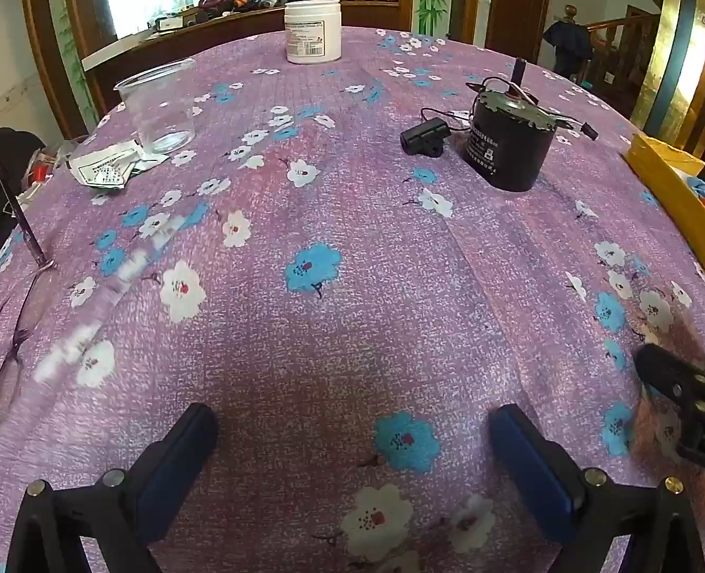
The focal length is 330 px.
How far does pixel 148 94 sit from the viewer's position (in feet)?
0.634

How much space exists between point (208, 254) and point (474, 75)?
0.481 m

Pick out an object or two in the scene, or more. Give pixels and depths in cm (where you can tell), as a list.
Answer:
- yellow box (675,182)
- white jar (314,31): 37.3 cm
- clear plastic cup (162,108)

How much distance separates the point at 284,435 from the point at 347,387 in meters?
0.029

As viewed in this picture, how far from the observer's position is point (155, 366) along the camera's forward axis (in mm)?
119

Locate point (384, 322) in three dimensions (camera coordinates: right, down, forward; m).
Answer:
(0.013, 0.015, 0.134)

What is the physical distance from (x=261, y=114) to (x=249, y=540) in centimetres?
32.5

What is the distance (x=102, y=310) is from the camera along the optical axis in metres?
0.137

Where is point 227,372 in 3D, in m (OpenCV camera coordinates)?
(-0.049, 0.033, 0.118)

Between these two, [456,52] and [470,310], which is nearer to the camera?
[470,310]

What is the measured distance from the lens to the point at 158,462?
0.222 ft

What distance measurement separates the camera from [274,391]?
114 millimetres

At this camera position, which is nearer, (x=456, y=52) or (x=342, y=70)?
(x=342, y=70)

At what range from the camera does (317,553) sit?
78mm

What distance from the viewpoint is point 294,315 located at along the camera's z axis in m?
0.136

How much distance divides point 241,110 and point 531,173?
27.9 centimetres

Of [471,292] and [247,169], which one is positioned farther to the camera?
[247,169]

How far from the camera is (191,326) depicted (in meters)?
0.131
